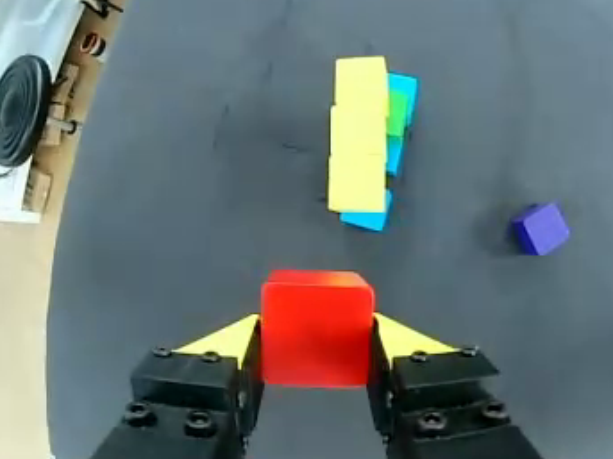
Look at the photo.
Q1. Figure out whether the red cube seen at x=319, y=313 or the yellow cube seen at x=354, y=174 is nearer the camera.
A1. the red cube

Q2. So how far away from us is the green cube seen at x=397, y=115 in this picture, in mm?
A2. about 242 millimeters

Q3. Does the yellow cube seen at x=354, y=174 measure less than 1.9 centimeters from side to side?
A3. no

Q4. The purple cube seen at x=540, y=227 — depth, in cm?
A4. about 23.5 centimeters

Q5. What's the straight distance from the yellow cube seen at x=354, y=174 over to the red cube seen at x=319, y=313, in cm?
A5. about 11.8 centimeters

